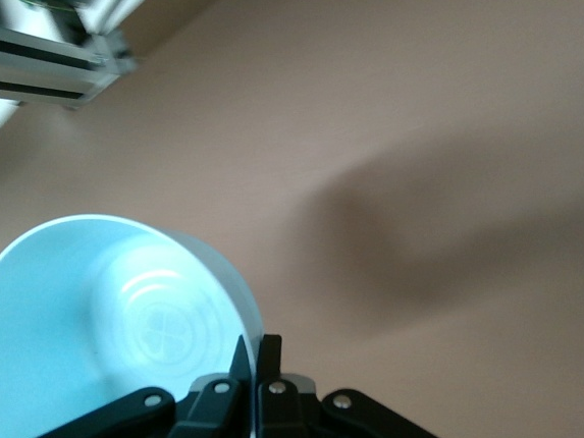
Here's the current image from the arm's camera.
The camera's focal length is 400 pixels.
Operator: What's the distance from my viewpoint to the blue bowl at (102, 325)?
A: 49 mm
B: 25 mm
C: 95 mm
D: 185 mm
Robot: D
Operator: What's the distance from my viewpoint to the surface at (97, 154)?
A: 668 mm
B: 377 mm
C: 1183 mm
Robot: B
Operator: What's the distance from my viewpoint to the surface at (13, 322)?
A: 594 mm
B: 160 mm
C: 384 mm
D: 248 mm
Robot: B
Operator: What's the distance from my viewpoint to the surface at (417, 176)?
A: 279 mm
B: 513 mm
C: 944 mm
Robot: A
Operator: What's the distance from my viewpoint to the surface at (495, 195)?
A: 263 mm
B: 95 mm
C: 158 mm
D: 57 mm
Robot: A
Operator: What's the distance from my viewpoint to the surface at (424, 57)?
A: 518 mm
B: 264 mm
Robot: B
Operator: Tell me which of the surface at (319, 28) and the surface at (123, 158) is more distant from the lens.
A: the surface at (319, 28)
B: the surface at (123, 158)
Robot: B
Operator: If you stretched a string from the blue bowl at (102, 325) straight to the surface at (319, 28), how long would it be?
A: 65 mm
B: 241 mm
C: 125 mm
D: 34 mm
Robot: B
